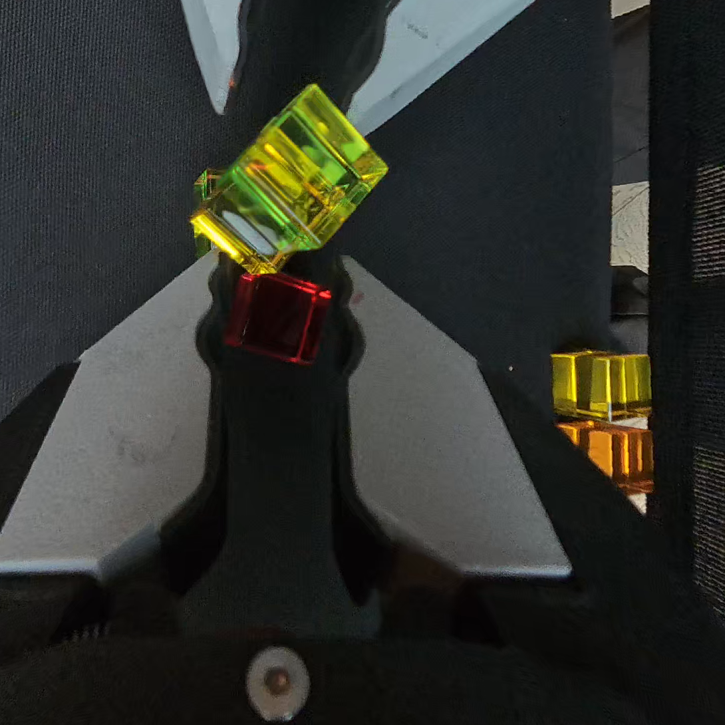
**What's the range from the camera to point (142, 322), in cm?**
9.9 cm from the camera.

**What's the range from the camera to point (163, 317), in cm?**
10.0 cm from the camera.

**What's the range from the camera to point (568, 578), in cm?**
7.0 cm from the camera.

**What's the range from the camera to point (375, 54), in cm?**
10.1 cm from the camera.

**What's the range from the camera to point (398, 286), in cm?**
19.9 cm from the camera.

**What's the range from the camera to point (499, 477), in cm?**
8.0 cm from the camera.

